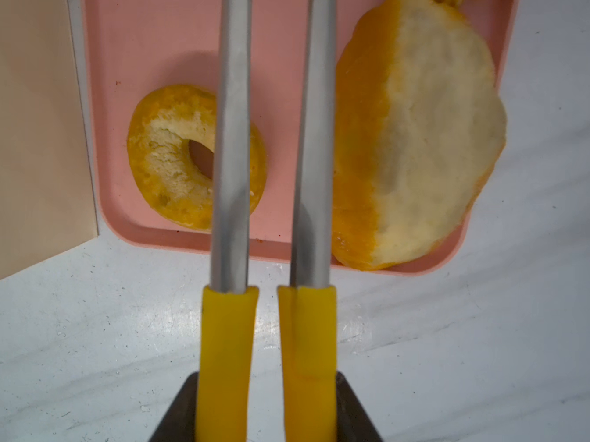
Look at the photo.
Which way should I jog the tool to line it up with the pink tray at 150,1, left or right?
left
how far do the fingers have to go forward to get to the pink tray at 150,1
approx. 18.0 centimetres
How much up or down, in end-effector terms, separates the jaws' aim from the pink tray at 150,1?
12.4 centimetres up
